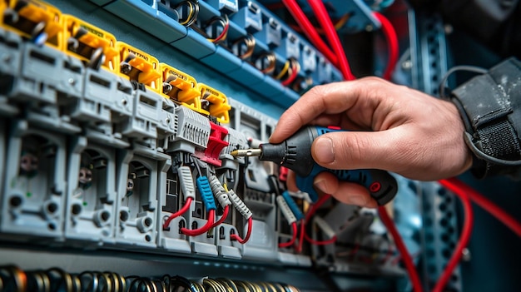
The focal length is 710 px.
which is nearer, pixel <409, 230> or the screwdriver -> screwdriver
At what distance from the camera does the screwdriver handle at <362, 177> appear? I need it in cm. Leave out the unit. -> 59.6
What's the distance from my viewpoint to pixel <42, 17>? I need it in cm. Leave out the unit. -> 43.7
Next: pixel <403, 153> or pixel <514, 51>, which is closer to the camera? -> pixel <403, 153>
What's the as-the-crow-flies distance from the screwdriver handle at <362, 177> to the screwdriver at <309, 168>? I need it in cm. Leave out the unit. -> 5.7
